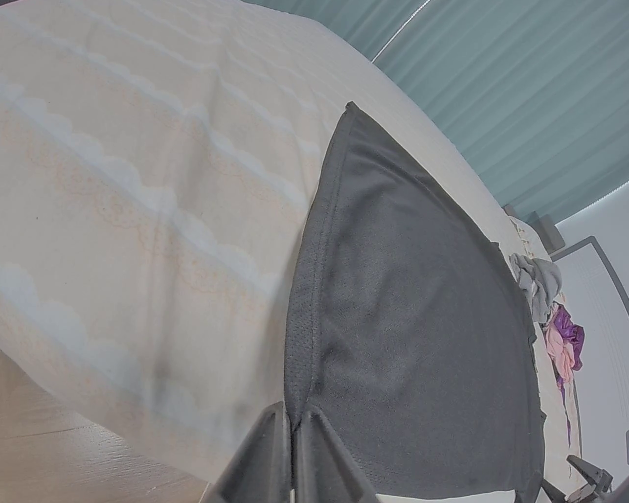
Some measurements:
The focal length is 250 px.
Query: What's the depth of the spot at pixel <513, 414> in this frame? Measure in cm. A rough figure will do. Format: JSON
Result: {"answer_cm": 25}
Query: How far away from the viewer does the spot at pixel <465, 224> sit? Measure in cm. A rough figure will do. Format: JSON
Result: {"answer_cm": 43}
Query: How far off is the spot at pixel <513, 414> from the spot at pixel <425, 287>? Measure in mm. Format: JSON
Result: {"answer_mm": 237}
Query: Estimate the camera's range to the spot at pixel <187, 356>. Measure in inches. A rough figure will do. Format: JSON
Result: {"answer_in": 4}
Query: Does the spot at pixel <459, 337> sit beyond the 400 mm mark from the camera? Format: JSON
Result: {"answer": false}
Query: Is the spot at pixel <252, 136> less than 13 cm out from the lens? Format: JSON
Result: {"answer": false}
